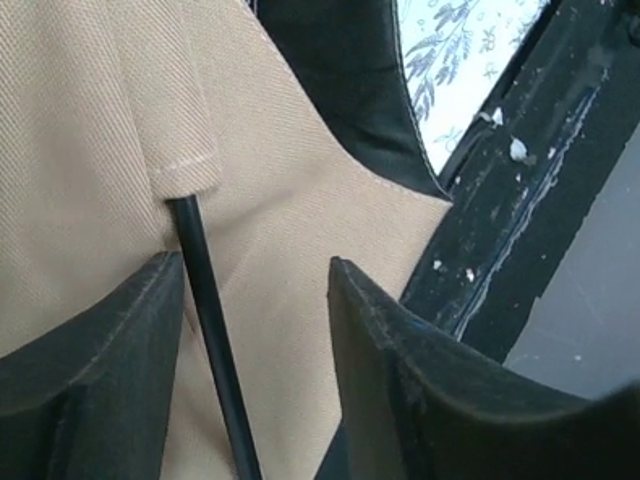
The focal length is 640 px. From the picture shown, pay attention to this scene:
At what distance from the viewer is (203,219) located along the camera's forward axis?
0.514 feet

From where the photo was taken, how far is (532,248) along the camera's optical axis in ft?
1.431

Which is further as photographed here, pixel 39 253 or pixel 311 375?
pixel 311 375

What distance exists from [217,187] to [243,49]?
3.6 centimetres

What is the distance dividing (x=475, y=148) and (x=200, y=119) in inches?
10.93

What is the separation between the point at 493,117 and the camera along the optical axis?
0.394 m

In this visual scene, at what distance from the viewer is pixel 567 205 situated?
44.6 cm

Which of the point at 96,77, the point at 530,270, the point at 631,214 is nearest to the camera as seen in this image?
the point at 96,77

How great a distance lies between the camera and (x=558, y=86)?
0.417 meters

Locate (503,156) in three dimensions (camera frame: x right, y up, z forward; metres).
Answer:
(0.113, 0.053, 0.405)

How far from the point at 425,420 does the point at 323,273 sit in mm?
120

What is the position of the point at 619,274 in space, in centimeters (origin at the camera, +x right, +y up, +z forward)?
(22.4, -2.5, 50.0)

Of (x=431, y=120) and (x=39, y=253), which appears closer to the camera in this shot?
(x=39, y=253)

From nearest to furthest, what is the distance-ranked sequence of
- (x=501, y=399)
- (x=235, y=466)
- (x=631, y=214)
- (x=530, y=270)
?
(x=501, y=399)
(x=235, y=466)
(x=530, y=270)
(x=631, y=214)

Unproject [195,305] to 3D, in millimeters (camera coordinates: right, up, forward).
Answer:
(-31, -16, 159)

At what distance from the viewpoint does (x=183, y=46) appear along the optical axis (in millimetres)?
139

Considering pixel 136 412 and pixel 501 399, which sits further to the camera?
pixel 136 412

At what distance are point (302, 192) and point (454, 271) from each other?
24.6 centimetres

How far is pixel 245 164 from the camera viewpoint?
16.2 centimetres

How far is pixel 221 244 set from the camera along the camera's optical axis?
16.5 cm

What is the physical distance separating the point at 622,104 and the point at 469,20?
15.9 cm

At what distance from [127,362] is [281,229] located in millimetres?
94

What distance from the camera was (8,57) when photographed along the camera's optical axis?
0.120m
